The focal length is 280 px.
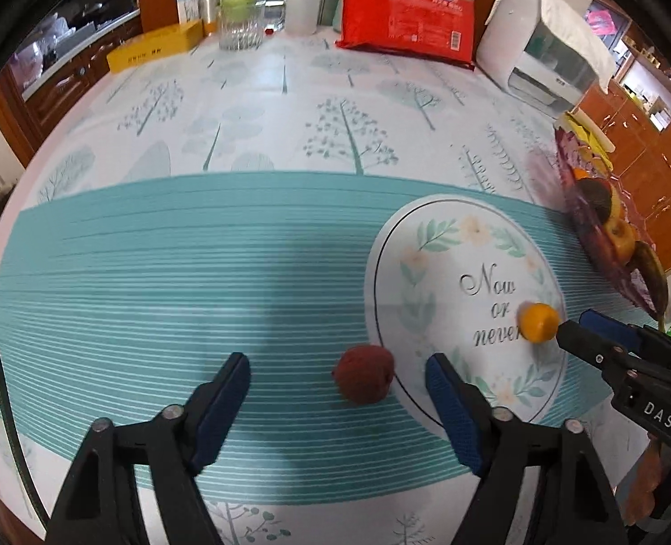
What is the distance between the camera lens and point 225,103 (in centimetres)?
24.2

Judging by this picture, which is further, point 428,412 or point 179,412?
point 428,412

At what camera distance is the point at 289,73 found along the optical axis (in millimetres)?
286

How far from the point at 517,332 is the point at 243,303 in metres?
0.20

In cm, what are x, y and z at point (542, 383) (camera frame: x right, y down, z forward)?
(16.6, 8.6, 16.1)

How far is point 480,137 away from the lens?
28.4 centimetres

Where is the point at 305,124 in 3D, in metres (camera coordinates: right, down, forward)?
(-0.028, -0.143, 0.236)

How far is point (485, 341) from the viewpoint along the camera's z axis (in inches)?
6.67

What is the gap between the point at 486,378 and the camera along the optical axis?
158 mm

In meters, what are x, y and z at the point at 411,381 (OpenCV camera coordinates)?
(0.046, 0.065, 0.152)

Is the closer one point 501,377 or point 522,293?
point 501,377

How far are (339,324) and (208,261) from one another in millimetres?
92

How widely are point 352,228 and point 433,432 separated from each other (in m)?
0.14

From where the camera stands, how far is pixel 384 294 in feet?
0.57

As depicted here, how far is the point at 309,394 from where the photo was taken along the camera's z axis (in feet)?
0.46

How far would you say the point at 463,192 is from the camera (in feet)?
0.75

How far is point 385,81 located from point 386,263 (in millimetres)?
286

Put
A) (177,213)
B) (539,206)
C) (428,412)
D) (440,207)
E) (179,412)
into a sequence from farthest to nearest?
(539,206) > (440,207) > (177,213) > (428,412) > (179,412)

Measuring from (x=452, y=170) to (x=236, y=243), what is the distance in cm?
20.7

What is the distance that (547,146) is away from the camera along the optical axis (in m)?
0.34

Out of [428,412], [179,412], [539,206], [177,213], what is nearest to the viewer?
[179,412]

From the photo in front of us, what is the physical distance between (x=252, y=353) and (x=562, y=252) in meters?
0.31
